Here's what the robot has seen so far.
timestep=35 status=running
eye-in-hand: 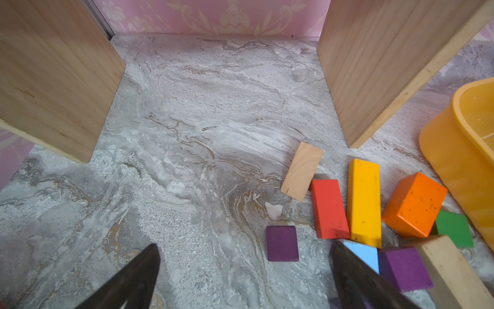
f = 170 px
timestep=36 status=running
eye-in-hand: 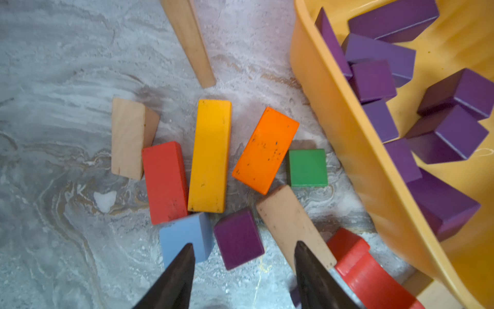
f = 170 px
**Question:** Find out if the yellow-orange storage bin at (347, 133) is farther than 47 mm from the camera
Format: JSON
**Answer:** {"value": true}

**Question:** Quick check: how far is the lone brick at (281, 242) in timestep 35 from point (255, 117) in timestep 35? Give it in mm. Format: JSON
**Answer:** {"value_mm": 168}

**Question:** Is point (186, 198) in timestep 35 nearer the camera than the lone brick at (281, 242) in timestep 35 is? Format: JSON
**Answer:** {"value": false}

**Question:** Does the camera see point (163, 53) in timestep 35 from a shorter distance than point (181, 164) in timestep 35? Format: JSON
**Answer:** {"value": false}

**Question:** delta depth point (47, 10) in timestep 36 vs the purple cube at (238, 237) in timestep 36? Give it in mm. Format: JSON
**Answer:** {"value_mm": 68}

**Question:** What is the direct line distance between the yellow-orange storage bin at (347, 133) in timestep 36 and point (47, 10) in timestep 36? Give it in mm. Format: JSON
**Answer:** {"value_mm": 326}

